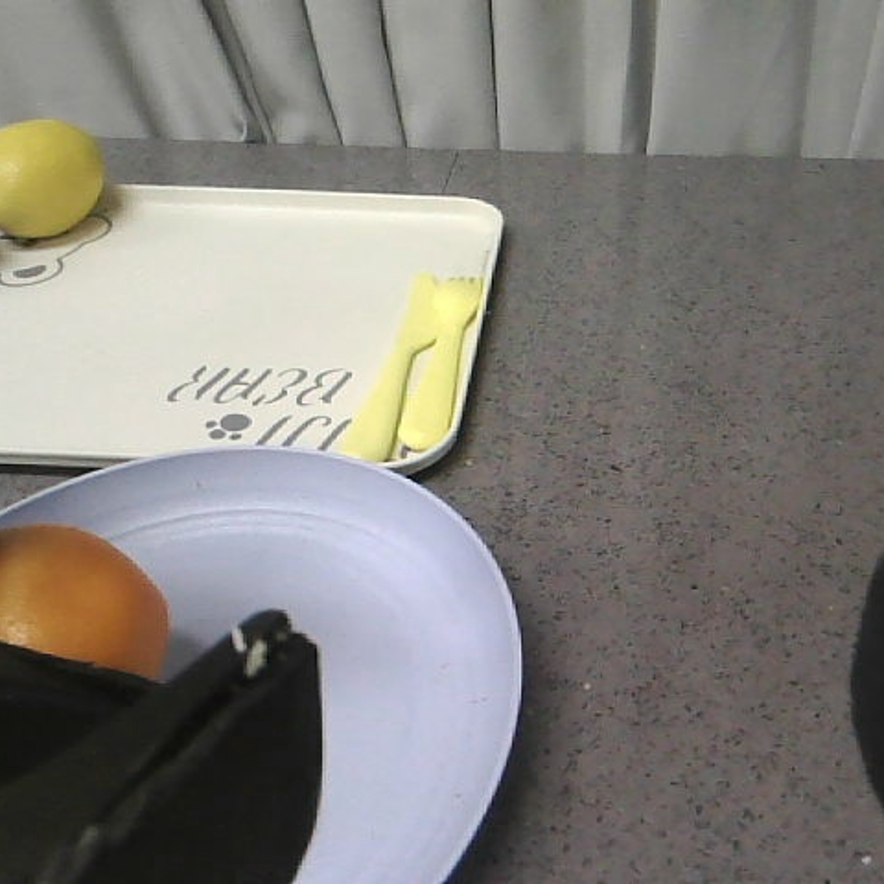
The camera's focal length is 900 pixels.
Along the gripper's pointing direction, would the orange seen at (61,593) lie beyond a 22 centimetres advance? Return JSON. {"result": false}
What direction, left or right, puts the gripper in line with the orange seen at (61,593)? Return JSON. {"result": "left"}
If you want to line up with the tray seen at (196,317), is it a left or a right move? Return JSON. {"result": "left"}
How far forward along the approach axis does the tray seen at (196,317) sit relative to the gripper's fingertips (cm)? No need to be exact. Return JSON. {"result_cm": 38}
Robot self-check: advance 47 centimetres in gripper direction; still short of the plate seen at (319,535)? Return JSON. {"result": false}
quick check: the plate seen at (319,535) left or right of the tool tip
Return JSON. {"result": "left"}
